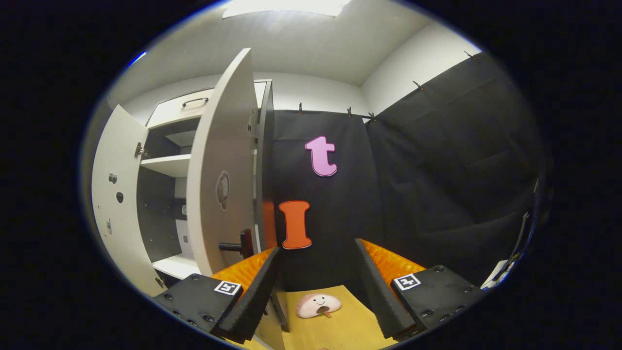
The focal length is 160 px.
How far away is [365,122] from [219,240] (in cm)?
128.5

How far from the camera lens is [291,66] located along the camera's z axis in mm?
1486

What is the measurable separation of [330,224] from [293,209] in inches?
9.11

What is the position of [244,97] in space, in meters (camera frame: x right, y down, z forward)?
(-0.127, -0.173, 0.235)

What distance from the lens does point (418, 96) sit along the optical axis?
672 millimetres

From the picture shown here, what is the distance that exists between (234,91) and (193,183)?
168 millimetres

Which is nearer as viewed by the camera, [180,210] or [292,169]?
[180,210]

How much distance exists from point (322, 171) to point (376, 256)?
813mm

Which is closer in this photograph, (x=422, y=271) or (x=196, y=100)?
(x=422, y=271)

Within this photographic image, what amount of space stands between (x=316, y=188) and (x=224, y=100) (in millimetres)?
770

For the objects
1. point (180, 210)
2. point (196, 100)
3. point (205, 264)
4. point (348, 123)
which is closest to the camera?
point (205, 264)

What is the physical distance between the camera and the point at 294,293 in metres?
0.722

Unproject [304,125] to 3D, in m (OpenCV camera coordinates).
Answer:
(-0.045, -0.400, 0.977)

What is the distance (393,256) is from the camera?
0.098m

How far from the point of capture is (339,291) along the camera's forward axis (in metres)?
0.733

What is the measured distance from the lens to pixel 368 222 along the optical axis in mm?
874

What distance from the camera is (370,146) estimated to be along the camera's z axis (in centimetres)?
101.6

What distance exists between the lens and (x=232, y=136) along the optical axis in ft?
0.657

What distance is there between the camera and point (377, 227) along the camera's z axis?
0.872 m

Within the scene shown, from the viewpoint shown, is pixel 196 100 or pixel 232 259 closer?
pixel 232 259

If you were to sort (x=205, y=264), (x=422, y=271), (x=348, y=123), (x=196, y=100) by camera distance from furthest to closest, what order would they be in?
1. (x=348, y=123)
2. (x=196, y=100)
3. (x=205, y=264)
4. (x=422, y=271)

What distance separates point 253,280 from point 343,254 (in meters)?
0.886

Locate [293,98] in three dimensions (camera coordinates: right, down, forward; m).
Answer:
(-0.198, -0.974, 1.464)
